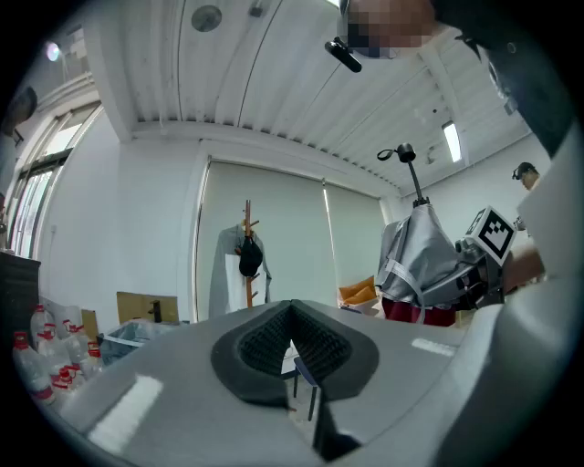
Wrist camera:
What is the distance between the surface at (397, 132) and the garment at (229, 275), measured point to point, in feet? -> 9.0
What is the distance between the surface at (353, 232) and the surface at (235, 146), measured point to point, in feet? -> 7.3
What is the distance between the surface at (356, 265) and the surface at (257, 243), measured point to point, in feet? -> 5.7
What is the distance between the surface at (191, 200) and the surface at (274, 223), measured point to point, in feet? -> 3.1
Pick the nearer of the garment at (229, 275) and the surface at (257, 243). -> garment at (229, 275)
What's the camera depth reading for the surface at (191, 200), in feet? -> 3.6
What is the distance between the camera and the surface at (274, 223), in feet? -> 5.5
